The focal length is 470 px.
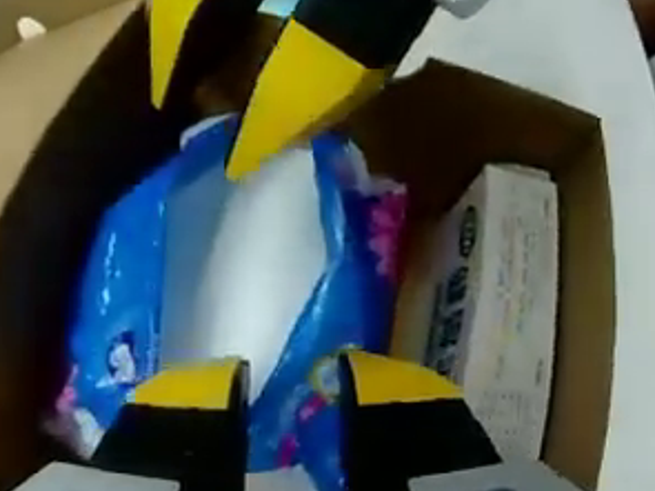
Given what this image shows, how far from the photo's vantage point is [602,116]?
9.85 inches

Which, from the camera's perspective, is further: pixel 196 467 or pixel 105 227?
pixel 105 227

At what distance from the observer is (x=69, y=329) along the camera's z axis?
124mm

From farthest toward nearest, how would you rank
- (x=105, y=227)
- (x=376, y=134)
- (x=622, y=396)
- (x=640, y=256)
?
(x=640, y=256) → (x=622, y=396) → (x=376, y=134) → (x=105, y=227)

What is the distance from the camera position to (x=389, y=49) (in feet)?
0.285

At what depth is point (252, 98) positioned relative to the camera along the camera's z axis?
102mm

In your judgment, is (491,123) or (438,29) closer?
(491,123)

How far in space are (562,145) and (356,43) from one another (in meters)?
0.089

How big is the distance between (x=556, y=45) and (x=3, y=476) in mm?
362

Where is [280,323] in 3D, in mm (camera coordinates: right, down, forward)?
(-13, 22, 133)

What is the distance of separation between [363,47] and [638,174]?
23.7 centimetres

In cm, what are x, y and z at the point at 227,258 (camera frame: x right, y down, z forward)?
(-2.9, 0.4, 13.7)

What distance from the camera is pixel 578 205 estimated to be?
0.439ft

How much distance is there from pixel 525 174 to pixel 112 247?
13.2 centimetres

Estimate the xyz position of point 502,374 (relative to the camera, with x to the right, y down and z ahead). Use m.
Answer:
(0.048, 0.037, 0.122)

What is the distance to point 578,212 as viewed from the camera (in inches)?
5.22

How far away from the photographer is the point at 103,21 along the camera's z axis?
0.125m

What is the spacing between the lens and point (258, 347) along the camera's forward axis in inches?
5.16

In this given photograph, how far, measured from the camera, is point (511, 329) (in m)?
0.126

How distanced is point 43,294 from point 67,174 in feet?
0.116

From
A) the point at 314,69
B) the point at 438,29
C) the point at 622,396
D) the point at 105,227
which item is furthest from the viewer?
the point at 438,29

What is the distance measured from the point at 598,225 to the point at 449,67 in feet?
0.210
